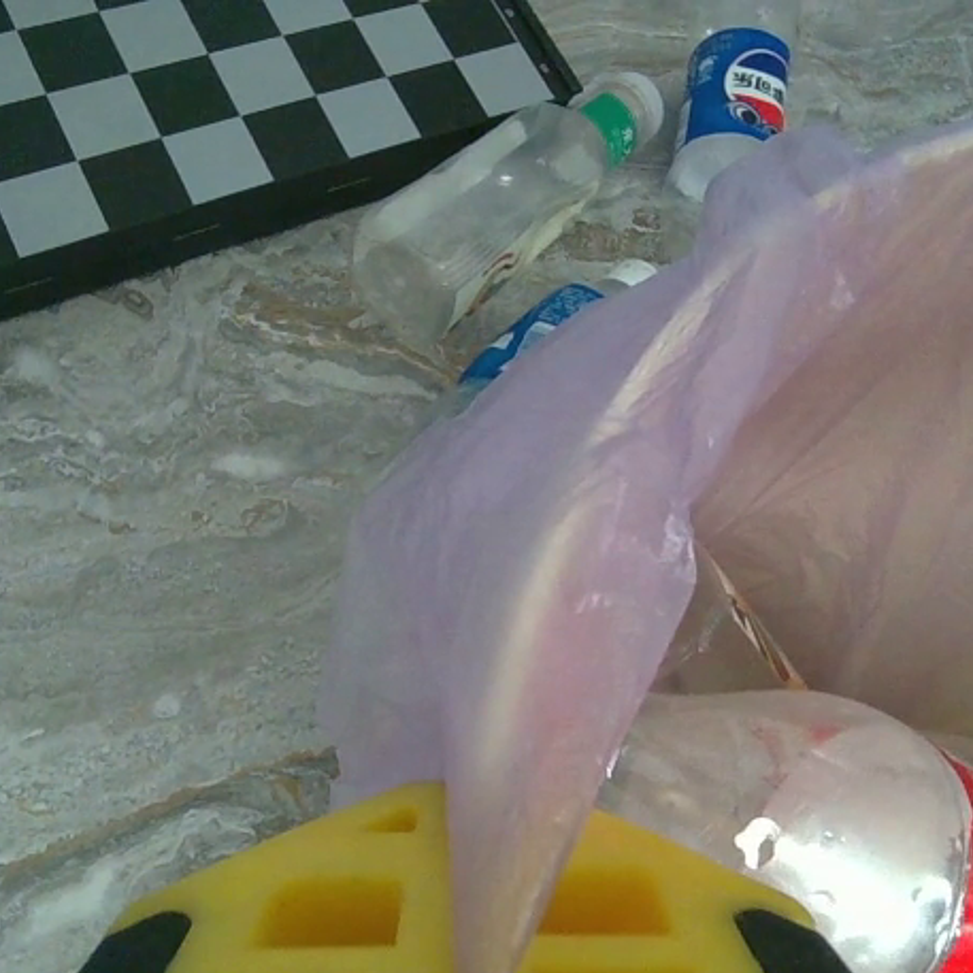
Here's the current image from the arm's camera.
the white-capped bottle at pixel x=471, y=222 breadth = 65 mm
Distance (the chessboard at pixel x=26, y=154, the white-capped bottle at pixel x=471, y=222) = 205 mm
distance from camera to the white-capped bottle at pixel x=471, y=222 = 389 mm
